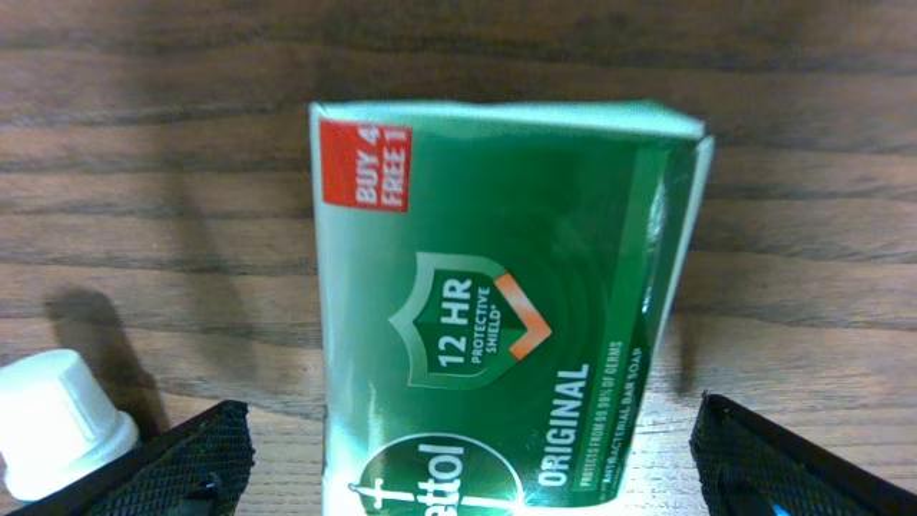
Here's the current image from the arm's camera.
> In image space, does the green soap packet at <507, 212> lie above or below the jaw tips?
In the shot, the green soap packet at <507, 212> is above the jaw tips.
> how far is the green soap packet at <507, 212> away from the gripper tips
Distance is 5.2 centimeters.
